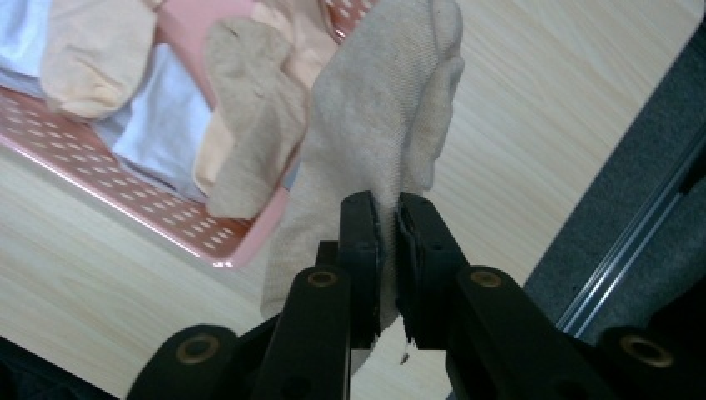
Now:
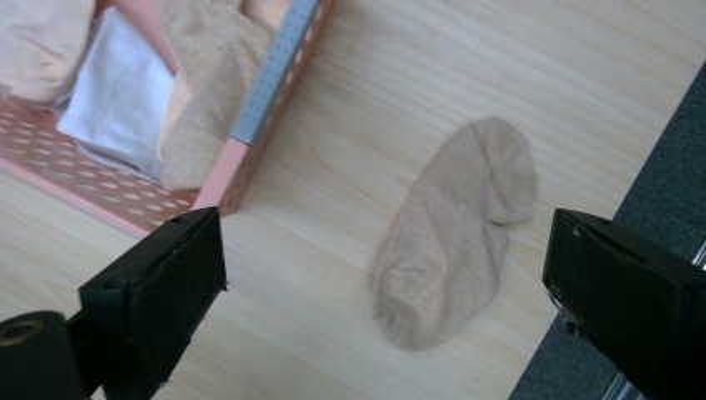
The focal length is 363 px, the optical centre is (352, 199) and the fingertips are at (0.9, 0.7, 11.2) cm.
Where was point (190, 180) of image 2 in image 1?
[237, 212]
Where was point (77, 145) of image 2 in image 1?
[118, 161]
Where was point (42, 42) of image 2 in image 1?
[100, 68]
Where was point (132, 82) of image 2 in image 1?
[176, 113]
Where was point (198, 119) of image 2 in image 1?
[248, 162]
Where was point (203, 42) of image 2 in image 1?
[242, 85]
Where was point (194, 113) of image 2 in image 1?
[244, 157]
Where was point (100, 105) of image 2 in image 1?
[150, 132]
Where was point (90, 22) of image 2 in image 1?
[148, 57]
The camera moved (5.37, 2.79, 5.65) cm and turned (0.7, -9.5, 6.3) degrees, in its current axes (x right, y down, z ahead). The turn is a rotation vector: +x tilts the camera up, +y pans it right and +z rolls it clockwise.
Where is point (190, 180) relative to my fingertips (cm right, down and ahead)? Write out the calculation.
Same point in image 1: (237, 212)
Lens distortion: small
Without the rotation = (237, 212) rotated by (-0.7, 9.5, -6.3) degrees = (303, 225)
Parallax in x = 303 - 190 = 113 px
Pixels from centre = 303 - 352 = -49 px
Depth = (focal length * move right - pixels from centre * move ahead) / parallax = (363 * 5.37 - (-49) * 5.65) / 113 = (1949.31 - (-276.85)) / 113 = 2226.16 / 113 = 19.7 cm
Right of the camera = (x - centre x) * depth / focal length = (190 - 352) * 19.7 / 363 = -8.8 cm
Down from the camera = (y - centre y) * depth / focal length = (180 - 199) * 19.7 / 363 = -1.0 cm
Offset = (right, down, depth) - fingertips = (-8.8, -1.0, 19.7) - (0.9, 0.7, 11.2) = (-9.7, -1.7, 8.5) cm
Between the fingers? no
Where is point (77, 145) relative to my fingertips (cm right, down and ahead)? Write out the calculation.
Same point in image 1: (118, 161)
Lens distortion: small
Without the rotation = (118, 161) rotated by (-0.7, 9.5, -6.3) degrees = (193, 189)
Parallax in x = 193 - 77 = 116 px
Pixels from centre = 193 - 352 = -159 px
Depth = (focal length * move right - pixels from centre * move ahead) / parallax = (363 * 5.37 - (-159) * 5.65) / 116 = (1949.31 - (-898.35)) / 116 = 2847.66 / 116 = 24.5 cm
Right of the camera ≈ -18.7 cm
Down from the camera ≈ -3.7 cm
Offset = (right, down, depth) - fingertips = (-18.7, -3.7, 24.5) - (0.9, 0.7, 11.2) = (-19.6, -4.4, 13.3) cm
Between the fingers? no
